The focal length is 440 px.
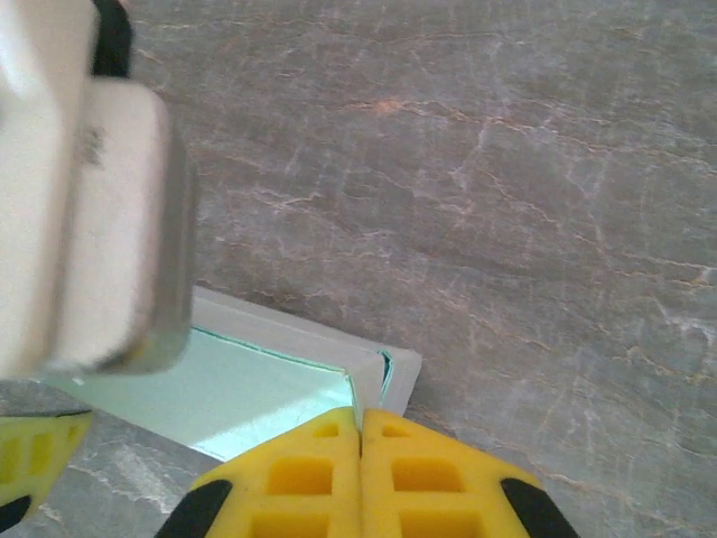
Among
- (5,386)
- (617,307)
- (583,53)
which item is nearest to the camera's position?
(617,307)

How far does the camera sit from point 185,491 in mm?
218

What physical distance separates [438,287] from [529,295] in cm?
4.7

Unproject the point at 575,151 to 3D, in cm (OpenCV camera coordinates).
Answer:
(12.1, -6.5, 24.9)

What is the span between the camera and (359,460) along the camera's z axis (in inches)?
2.74

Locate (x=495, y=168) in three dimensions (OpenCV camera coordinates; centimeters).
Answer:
(7.6, -5.6, 25.1)

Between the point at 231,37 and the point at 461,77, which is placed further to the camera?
the point at 231,37

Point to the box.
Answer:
[258,392]

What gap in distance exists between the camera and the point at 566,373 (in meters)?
0.214

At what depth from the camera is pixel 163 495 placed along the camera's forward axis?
0.717ft

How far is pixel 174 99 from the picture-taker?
293 millimetres

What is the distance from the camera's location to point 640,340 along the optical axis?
215mm

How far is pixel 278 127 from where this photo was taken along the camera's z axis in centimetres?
27.6

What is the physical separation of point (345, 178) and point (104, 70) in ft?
0.667

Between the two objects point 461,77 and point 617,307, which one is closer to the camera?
point 617,307

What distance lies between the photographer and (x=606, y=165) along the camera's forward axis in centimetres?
24.4

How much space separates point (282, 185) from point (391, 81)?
9.7cm

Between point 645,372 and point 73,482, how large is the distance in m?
0.295
